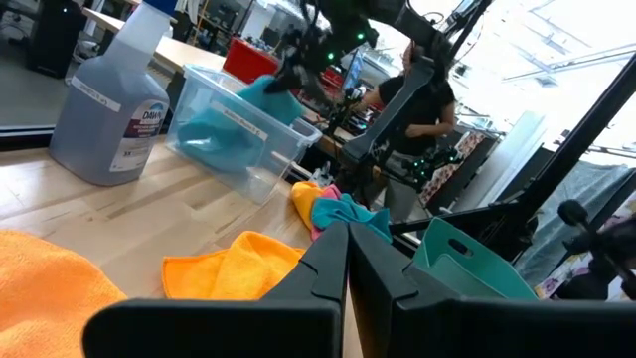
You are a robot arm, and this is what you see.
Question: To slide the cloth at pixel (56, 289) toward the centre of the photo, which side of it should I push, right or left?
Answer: Left.

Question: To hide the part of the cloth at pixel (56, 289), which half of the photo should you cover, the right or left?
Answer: Left.

